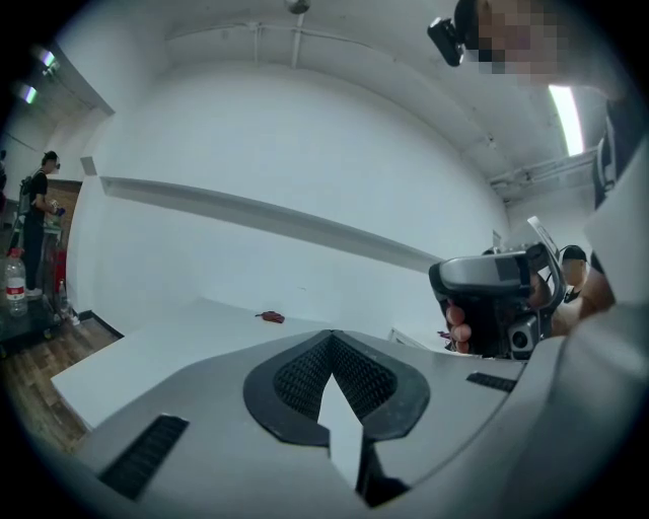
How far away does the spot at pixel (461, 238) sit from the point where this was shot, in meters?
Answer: Approximately 1.156 m.
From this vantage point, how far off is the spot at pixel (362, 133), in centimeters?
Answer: Approximately 87.6 cm.
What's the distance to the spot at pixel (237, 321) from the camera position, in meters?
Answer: Approximately 0.708 m.
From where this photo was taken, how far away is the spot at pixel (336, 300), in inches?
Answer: Approximately 39.7 in.
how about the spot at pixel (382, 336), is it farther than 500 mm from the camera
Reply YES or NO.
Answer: YES.
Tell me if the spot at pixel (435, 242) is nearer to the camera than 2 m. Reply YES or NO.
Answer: YES.
